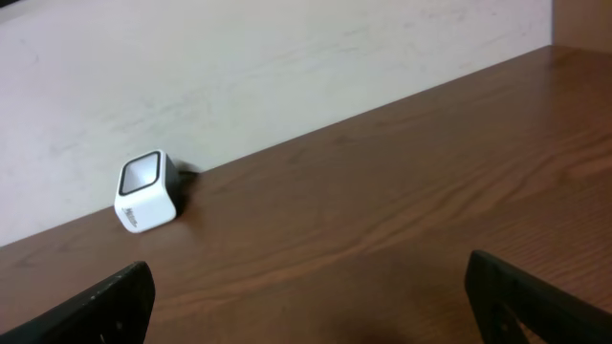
Prompt: Compared with the spot at x=426, y=68, is the scanner @ x=146, y=192 farther from the camera?
Response: no

Prompt: What is the Euclidean distance between the pale wall @ x=288, y=76 and the spot at x=560, y=313?
Response: about 53.9 centimetres

Prompt: Estimate the extra distance from the camera to the spot at x=17, y=161 compared with the spot at x=588, y=264.
Response: about 35.2 centimetres

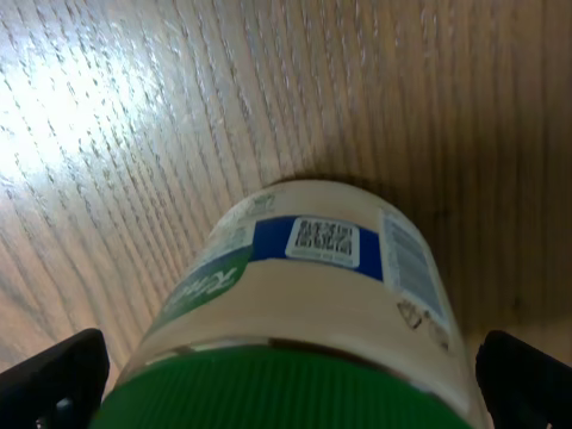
Prompt: Compared with the spot at x=216, y=285, is the tabletop @ x=47, y=142 farther from the camera?
Response: yes

Prompt: What is the Euclidean distance between the tabletop @ x=47, y=142 and the jar @ x=315, y=297?
Response: about 9.1 centimetres

Prompt: Estimate the extra distance from the camera to the spot at x=1, y=33 compared with the jar @ x=315, y=297.
Response: about 3.2 centimetres

